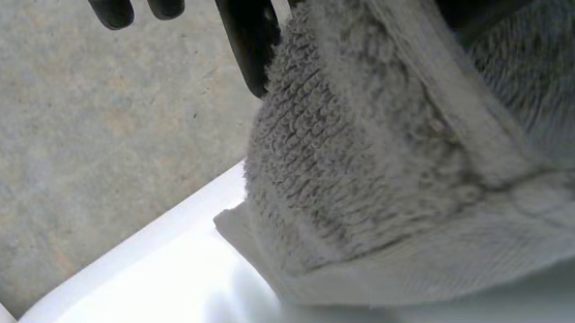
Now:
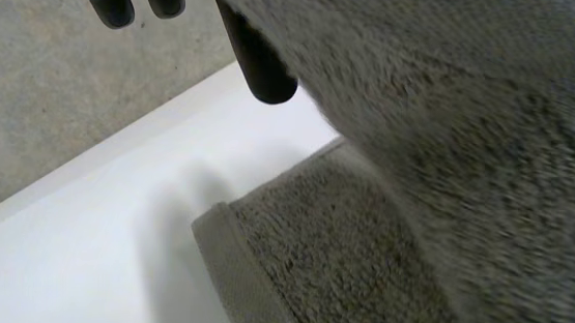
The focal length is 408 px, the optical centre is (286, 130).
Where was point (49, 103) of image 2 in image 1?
[121, 184]
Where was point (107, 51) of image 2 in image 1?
[166, 139]
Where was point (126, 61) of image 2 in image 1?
[182, 146]
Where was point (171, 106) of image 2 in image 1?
[219, 182]
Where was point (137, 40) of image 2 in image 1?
[190, 128]
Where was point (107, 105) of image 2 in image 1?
[167, 183]
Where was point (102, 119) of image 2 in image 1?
[162, 195]
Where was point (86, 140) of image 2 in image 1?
[150, 213]
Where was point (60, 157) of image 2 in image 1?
[129, 229]
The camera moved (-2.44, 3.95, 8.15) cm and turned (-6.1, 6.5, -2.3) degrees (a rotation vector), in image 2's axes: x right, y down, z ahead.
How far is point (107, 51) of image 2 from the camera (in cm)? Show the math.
Match in image 1: (166, 139)
Lens distortion: small
Corrected for the turn = (166, 139) rotated by (6.1, -6.5, 2.3) degrees = (114, 89)
Parallax in y = 89 - 51 = 38 px
Pixels from centre = 89 - 130 = -41 px
Depth = (focal length * move down - pixels from centre * move ahead) / parallax = (408 * 3.95 - (-41) * 8.15) / 38 = (1611.6 - (-334.15)) / 38 = 1945.75 / 38 = 51.2 cm
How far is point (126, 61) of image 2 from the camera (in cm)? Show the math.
Match in image 1: (182, 146)
Lens distortion: small
Corrected for the turn = (182, 146) rotated by (6.1, -6.5, 2.3) degrees = (131, 97)
Parallax in y = 97 - 61 = 36 px
Pixels from centre = 97 - 130 = -33 px
Depth = (focal length * move down - pixels from centre * move ahead) / parallax = (408 * 3.95 - (-33) * 8.15) / 36 = (1611.6 - (-268.95)) / 36 = 1880.55 / 36 = 52.2 cm
